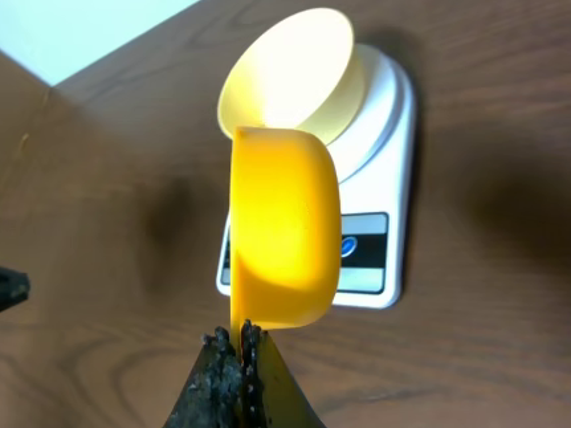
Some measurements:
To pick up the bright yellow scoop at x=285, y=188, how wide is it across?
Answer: 29mm, roughly.
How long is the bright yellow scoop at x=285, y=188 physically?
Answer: Roughly 55mm at its longest.
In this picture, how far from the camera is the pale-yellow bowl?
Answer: The depth is 362mm.
